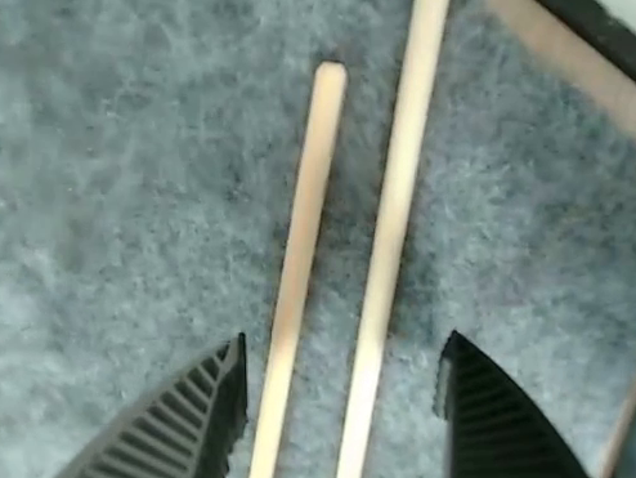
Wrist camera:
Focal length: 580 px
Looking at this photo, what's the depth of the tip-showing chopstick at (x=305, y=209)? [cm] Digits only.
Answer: 12
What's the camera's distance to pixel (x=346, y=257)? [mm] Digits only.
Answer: 122
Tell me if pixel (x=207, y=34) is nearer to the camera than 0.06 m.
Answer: no
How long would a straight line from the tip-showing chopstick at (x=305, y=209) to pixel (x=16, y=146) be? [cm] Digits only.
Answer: 6
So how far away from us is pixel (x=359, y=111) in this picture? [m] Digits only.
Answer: 0.11
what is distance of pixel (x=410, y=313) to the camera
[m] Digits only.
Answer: 0.13
